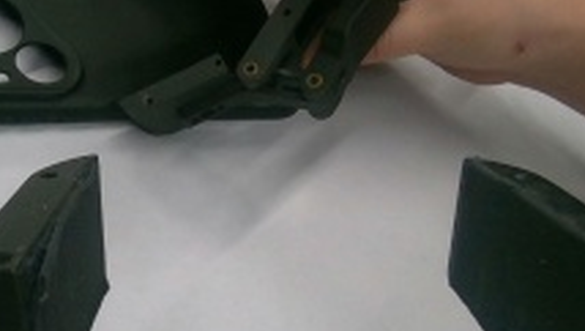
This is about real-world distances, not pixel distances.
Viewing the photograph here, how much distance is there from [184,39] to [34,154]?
0.271 ft

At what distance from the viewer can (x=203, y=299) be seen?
195 millimetres

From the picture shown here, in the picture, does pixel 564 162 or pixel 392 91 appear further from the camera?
pixel 564 162

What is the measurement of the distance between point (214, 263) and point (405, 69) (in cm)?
17.6

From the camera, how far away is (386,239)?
0.839ft

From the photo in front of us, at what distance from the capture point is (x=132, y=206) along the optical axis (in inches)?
7.87

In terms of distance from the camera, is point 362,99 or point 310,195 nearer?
point 310,195

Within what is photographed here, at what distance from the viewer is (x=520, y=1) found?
0.892 ft

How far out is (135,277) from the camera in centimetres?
18.6

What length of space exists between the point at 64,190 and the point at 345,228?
17.3cm

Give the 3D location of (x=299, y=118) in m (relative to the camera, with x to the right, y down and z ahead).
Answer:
(0.002, -0.020, 0.268)

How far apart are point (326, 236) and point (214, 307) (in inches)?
2.42

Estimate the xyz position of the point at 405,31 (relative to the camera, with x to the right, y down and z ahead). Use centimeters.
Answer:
(4.5, -5.4, 25.0)

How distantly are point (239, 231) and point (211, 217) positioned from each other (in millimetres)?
12

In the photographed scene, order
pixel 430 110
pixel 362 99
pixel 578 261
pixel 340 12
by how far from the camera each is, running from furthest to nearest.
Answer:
1. pixel 430 110
2. pixel 362 99
3. pixel 340 12
4. pixel 578 261

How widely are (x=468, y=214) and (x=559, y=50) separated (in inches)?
8.32

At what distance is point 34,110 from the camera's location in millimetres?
190

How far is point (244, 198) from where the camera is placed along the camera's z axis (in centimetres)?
22.7

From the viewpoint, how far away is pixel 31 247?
0.068 meters

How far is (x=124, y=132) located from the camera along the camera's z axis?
214 mm

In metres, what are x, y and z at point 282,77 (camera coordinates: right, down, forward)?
(-0.004, -0.030, 0.205)

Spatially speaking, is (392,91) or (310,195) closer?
(310,195)

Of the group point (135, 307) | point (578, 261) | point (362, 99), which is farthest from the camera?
point (362, 99)
